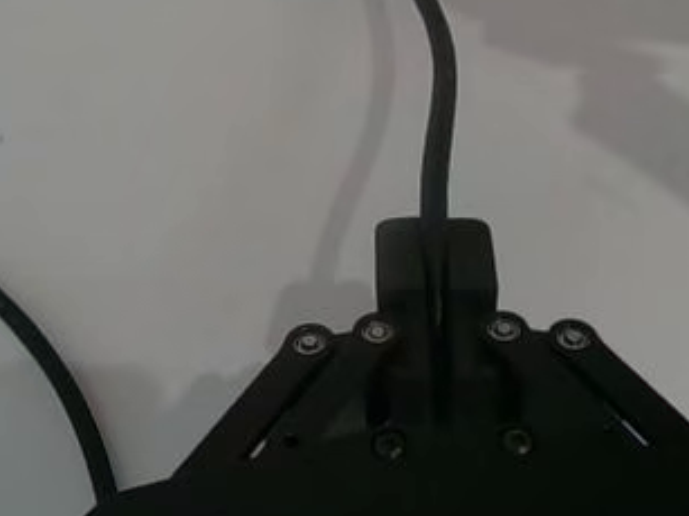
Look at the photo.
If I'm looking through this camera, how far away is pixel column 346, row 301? 0.201 m.
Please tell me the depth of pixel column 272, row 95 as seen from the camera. 0.219 m.
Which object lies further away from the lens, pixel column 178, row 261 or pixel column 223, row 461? Pixel column 178, row 261.
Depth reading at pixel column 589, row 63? 0.215 m.
